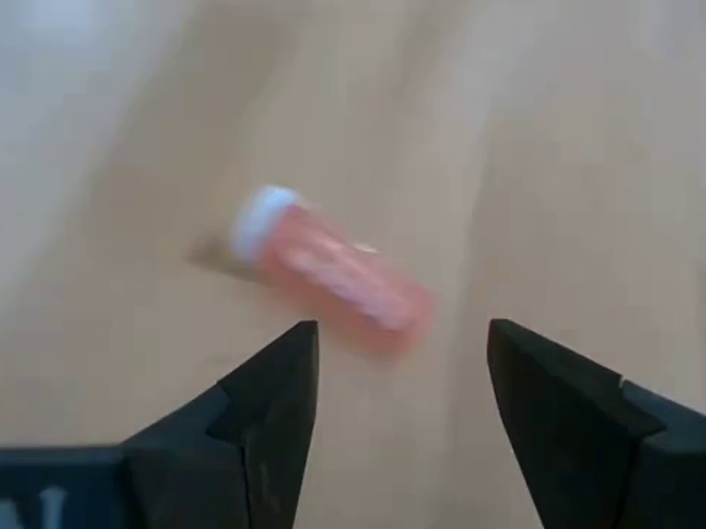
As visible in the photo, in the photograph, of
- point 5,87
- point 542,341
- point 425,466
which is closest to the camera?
point 542,341

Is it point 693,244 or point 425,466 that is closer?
point 425,466

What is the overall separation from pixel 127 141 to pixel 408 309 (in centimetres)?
12.6

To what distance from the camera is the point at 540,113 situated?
21.9 centimetres

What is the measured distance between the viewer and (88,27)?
0.21m

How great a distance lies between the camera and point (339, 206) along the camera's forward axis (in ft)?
0.60

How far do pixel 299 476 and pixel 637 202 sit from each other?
188mm

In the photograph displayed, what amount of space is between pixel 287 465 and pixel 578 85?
232mm

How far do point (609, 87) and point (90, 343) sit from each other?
25.4 cm

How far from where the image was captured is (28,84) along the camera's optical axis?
19.5cm

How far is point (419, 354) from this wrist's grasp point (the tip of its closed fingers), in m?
0.05

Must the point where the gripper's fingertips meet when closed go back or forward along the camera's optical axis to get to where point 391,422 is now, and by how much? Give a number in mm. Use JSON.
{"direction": "forward", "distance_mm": 40}

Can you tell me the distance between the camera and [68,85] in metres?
0.20

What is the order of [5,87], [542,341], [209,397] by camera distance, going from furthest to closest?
[5,87]
[542,341]
[209,397]

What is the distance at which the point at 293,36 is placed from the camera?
224 millimetres

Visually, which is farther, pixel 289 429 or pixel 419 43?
pixel 419 43

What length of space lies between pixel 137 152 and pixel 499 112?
156 mm

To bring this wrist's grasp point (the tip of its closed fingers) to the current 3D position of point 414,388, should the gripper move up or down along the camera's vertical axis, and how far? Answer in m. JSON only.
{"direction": "down", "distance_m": 0.023}

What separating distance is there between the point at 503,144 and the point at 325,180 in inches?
3.23

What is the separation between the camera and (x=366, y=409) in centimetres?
15.0

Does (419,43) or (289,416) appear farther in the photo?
(419,43)

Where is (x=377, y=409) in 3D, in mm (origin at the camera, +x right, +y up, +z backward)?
(8, -46, -151)

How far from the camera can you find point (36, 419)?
14.0cm

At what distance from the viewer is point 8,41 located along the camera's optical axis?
20.4 centimetres

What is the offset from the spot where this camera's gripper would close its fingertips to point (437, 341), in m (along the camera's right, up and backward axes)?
(0.016, -0.009, -0.054)

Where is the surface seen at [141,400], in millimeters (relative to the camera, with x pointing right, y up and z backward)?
(-64, -41, -145)

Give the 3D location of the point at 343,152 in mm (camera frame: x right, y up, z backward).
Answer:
(-4, 46, -196)
